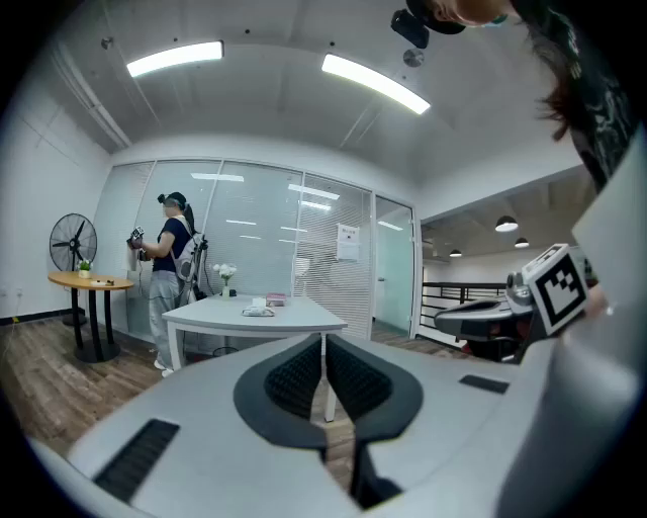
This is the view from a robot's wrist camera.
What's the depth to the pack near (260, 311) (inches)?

Roughly 33.5 in

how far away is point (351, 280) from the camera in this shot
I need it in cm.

Roughly 203.1 cm

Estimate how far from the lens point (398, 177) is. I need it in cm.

Roughly 258.1 cm

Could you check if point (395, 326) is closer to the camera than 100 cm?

No

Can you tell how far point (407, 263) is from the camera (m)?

Roughly 2.505 m

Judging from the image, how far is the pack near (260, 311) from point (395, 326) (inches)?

Roughly 91.2 in

